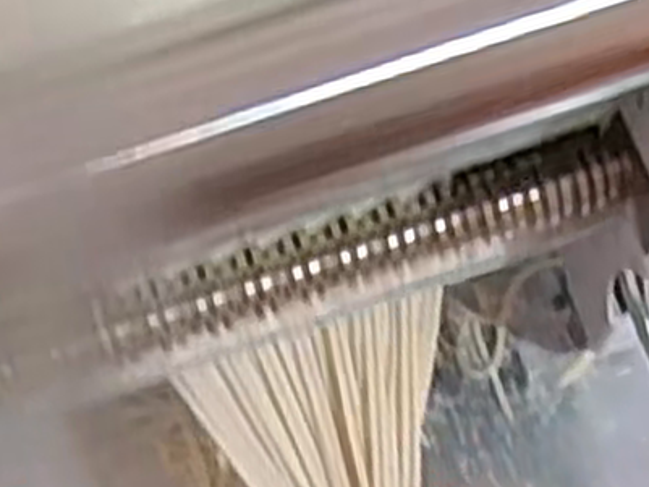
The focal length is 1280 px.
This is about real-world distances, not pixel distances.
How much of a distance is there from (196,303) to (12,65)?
0.12 metres

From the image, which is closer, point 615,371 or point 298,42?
point 298,42

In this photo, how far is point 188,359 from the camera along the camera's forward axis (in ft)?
1.58

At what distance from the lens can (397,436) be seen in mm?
500

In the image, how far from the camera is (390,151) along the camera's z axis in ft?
1.25

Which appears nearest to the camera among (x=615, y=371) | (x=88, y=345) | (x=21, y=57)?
(x=21, y=57)

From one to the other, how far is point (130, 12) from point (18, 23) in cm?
3.1

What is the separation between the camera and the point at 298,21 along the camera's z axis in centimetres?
36.8

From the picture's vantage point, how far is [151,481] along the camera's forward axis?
0.62 meters

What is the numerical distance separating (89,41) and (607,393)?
1.197 feet

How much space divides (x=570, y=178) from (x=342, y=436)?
0.439 feet

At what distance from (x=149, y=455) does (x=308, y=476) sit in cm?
15.2

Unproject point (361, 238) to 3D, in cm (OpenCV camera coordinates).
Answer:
(1.3, -0.2, 46.0)

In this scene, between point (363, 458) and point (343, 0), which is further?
point (363, 458)

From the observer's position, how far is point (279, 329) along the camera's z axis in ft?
1.64

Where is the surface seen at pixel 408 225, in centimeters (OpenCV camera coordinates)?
(3.0, -0.6, 46.0)

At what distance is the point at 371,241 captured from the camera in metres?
0.46

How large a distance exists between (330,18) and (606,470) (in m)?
0.34

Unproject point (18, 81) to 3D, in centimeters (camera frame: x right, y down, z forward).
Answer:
(-8.6, -4.5, 36.8)

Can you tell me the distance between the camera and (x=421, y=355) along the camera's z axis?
50.1cm

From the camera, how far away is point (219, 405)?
1.648 feet

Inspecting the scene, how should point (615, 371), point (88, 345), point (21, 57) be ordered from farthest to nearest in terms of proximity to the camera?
point (615, 371) → point (88, 345) → point (21, 57)

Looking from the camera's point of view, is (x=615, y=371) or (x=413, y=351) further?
(x=615, y=371)
